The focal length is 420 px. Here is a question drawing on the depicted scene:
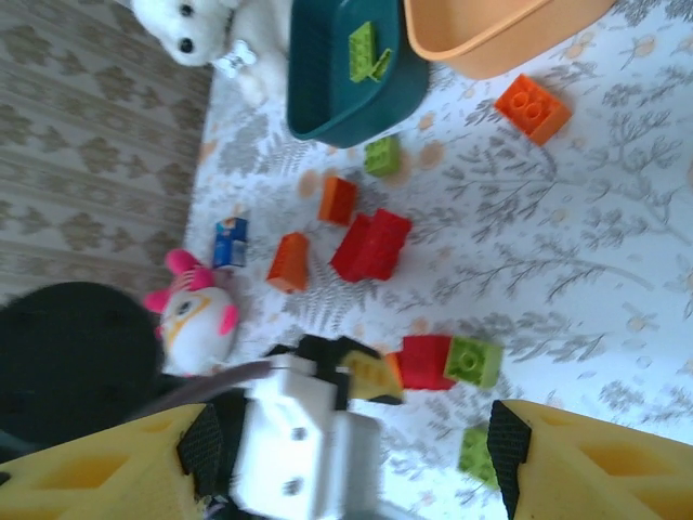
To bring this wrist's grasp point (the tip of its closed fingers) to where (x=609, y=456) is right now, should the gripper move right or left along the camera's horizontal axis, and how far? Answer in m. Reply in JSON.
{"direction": "right", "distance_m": 0.043}

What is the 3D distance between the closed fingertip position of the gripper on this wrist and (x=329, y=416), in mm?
84

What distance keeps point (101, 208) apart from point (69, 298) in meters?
0.702

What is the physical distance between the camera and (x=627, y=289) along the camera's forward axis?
26.5cm

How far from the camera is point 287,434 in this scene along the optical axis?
175mm

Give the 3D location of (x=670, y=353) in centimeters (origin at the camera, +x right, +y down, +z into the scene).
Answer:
(18.7, 5.5, 24.3)

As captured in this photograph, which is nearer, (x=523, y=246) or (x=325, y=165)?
(x=523, y=246)

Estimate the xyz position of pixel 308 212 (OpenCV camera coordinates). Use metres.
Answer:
(-0.051, -0.058, 0.524)

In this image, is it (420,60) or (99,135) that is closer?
(420,60)

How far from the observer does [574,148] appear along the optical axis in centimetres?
30.5

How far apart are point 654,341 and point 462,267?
0.468ft

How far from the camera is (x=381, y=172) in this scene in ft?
1.421

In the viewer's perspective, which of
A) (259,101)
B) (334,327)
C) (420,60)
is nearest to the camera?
(420,60)

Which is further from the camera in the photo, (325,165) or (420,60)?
(325,165)

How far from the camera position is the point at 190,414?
3.23 inches

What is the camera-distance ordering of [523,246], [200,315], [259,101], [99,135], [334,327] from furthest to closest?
1. [99,135]
2. [259,101]
3. [200,315]
4. [334,327]
5. [523,246]

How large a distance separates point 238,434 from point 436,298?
0.211m

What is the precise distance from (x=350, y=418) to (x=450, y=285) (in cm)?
21.1

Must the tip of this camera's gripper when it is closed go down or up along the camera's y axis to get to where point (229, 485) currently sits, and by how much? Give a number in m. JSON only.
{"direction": "down", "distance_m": 0.076}

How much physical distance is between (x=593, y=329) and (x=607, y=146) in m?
0.126

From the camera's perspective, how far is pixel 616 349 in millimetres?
263

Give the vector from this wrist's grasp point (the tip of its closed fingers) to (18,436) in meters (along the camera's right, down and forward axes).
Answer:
(-0.098, 0.016, 0.029)

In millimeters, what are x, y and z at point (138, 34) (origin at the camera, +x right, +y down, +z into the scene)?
(-408, -434, 805)

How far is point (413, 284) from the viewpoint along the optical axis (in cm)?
38.7

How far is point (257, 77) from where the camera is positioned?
60.6cm

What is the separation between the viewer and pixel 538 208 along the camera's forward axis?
0.316m

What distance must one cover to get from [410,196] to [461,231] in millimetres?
71
